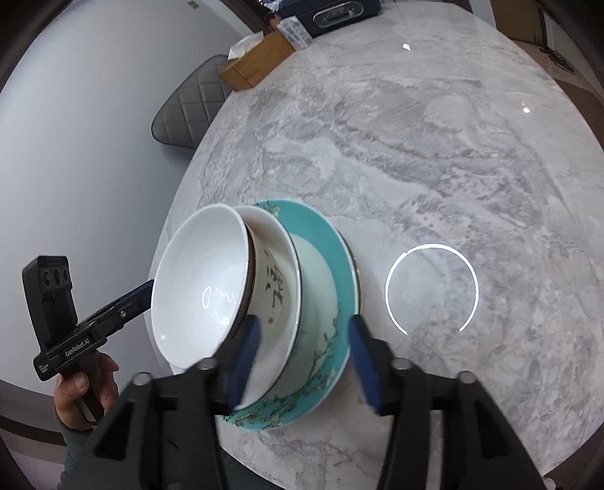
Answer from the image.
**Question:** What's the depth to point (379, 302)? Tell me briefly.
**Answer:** The camera is 0.172 m from point (379, 302).

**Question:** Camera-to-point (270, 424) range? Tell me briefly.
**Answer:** I'd say 0.135 m.

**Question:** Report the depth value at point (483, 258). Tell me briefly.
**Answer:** The camera is 0.137 m from point (483, 258).

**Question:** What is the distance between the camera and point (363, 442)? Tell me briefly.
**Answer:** That's 0.138 m.

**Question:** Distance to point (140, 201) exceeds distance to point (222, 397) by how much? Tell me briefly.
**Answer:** Around 0.693 m, I think.

